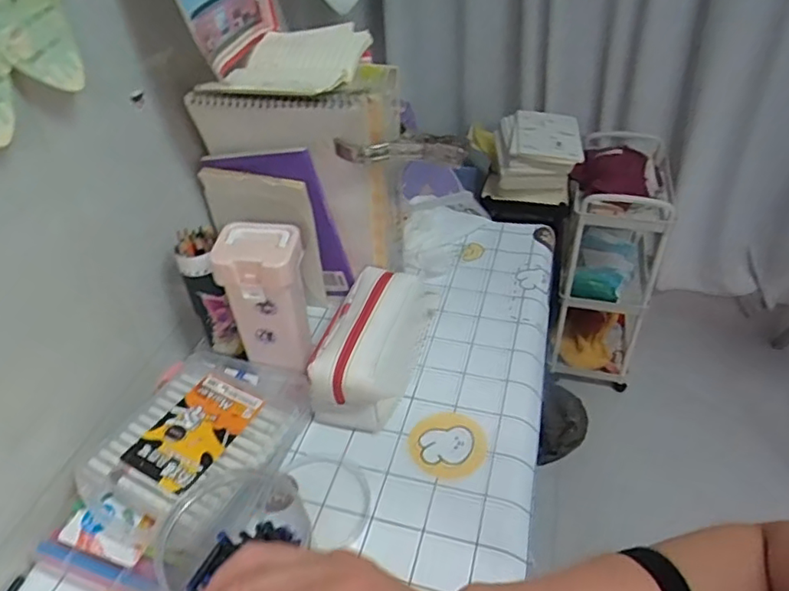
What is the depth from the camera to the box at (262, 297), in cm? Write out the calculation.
Opposite edges: (255, 222), (270, 366)
Actual size across the view ≈ 15.5 cm
Size in the image = √((270 - 255)² + (366 - 222)²) = 145 px
Focal length ≈ 580 px
Distance = focal length × actual size / size in the image = 580 × 15.5 / 145 = 62.0 cm
